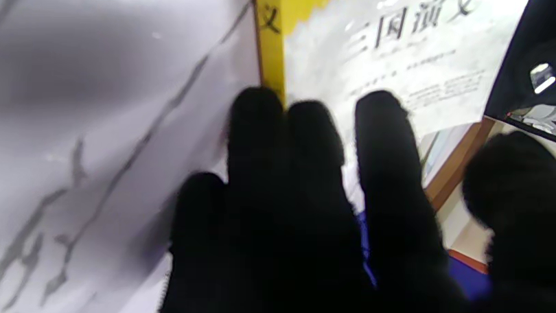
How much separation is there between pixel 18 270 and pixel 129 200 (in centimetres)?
3.2

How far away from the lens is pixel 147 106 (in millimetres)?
102

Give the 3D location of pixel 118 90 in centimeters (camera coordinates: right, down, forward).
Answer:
(-3.9, -1.6, 9.2)

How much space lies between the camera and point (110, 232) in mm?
109

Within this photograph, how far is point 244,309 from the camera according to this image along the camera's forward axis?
7.3 cm

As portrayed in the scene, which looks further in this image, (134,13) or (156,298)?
(156,298)

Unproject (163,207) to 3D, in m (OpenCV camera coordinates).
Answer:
(-0.039, 0.017, 0.126)

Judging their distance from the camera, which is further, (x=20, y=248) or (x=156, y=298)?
(x=156, y=298)

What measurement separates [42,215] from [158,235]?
0.05 meters

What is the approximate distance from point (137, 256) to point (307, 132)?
7.1cm

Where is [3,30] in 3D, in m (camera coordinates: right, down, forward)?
(-0.048, -0.022, 0.067)

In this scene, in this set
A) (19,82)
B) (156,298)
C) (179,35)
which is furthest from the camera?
(156,298)

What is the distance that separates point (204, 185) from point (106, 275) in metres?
0.04

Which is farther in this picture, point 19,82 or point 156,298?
point 156,298

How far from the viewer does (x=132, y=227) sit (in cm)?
11.7

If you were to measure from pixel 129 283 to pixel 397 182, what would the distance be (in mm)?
95

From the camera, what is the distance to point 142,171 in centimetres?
11.1

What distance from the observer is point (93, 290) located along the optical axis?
0.370 ft

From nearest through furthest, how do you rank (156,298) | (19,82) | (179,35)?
(19,82)
(179,35)
(156,298)

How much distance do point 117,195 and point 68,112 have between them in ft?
0.10

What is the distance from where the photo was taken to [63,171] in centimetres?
8.8

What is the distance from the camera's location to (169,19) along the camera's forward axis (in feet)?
0.32

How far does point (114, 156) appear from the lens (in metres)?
0.10
